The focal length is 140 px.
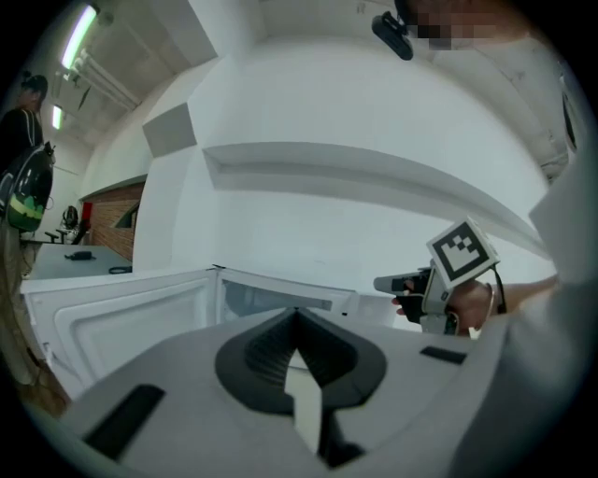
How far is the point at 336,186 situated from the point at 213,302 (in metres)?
0.635

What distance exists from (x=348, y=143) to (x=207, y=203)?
0.695m

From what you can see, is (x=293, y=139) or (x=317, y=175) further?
(x=317, y=175)

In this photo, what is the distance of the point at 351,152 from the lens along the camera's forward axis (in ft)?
1.570

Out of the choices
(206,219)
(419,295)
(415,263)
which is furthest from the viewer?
(206,219)

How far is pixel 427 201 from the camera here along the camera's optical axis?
21.71 inches

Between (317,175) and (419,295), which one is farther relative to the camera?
(317,175)

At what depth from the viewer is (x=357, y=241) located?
57.8cm

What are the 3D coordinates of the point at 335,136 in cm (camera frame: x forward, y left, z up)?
(45.1, -14.2, 38.3)

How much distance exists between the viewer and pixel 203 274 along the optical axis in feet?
0.904

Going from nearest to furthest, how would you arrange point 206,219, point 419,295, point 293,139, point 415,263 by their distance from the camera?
point 419,295
point 293,139
point 415,263
point 206,219

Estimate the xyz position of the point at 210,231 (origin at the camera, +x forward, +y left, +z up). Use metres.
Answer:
(0.654, 0.446, 0.034)

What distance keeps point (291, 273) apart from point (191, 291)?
1.319 ft

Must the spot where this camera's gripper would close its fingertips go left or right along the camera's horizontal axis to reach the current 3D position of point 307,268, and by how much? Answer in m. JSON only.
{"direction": "right", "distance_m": 0.034}

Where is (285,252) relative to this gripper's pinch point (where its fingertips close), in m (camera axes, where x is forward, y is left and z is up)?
(0.496, 0.062, -0.007)

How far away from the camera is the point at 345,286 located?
568 mm

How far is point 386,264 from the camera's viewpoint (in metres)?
0.555

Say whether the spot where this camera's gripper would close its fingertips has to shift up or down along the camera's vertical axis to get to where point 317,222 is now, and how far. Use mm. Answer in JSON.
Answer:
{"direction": "up", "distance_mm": 123}

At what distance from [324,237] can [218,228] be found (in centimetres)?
51.9

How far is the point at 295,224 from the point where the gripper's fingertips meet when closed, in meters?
0.514

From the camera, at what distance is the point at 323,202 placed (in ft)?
1.986

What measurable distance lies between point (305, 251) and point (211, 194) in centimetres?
56.5

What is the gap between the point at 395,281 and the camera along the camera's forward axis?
194mm

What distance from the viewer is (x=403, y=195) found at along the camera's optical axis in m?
0.569

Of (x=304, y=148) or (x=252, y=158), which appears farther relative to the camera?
(x=252, y=158)

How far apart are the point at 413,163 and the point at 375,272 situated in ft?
1.585

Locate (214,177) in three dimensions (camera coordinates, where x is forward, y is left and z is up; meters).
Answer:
(0.649, 0.442, 0.323)
